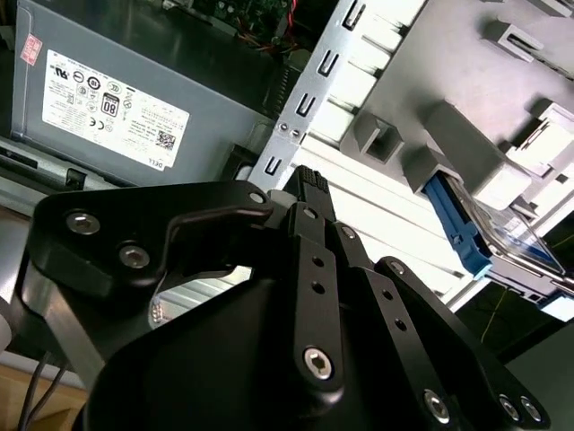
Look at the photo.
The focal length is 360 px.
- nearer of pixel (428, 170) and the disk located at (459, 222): The disk located at (459, 222)
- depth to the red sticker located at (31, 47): 7.1in
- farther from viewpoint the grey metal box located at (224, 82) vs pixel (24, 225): Pixel (24, 225)
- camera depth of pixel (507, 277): 9.9in
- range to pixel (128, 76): 7.4in
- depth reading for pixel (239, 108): 7.6in
